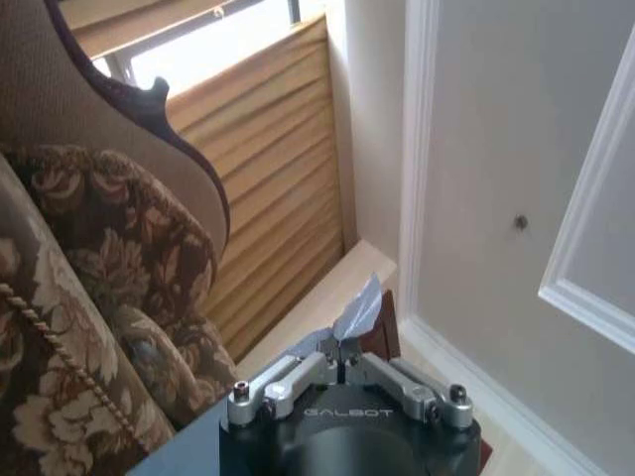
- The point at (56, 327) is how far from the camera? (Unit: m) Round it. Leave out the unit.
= 0.5
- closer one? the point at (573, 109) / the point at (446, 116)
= point at (573, 109)
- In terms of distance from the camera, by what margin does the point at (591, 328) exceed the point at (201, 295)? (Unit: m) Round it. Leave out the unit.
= 0.5
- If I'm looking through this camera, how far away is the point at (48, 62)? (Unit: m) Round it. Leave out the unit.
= 1.1
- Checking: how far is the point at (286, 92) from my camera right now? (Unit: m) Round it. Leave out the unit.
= 2.5
